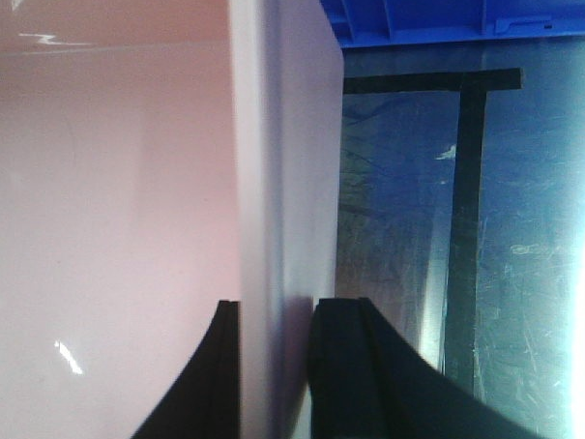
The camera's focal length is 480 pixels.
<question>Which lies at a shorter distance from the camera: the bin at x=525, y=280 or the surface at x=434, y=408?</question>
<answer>The surface at x=434, y=408 sits closer.</answer>
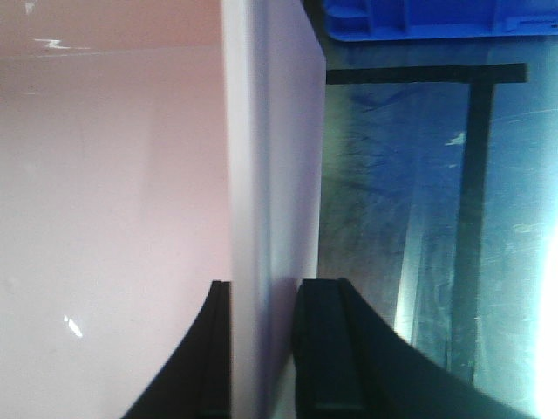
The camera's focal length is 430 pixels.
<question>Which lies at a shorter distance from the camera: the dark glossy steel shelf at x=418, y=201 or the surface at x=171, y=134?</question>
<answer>The surface at x=171, y=134 sits closer.</answer>
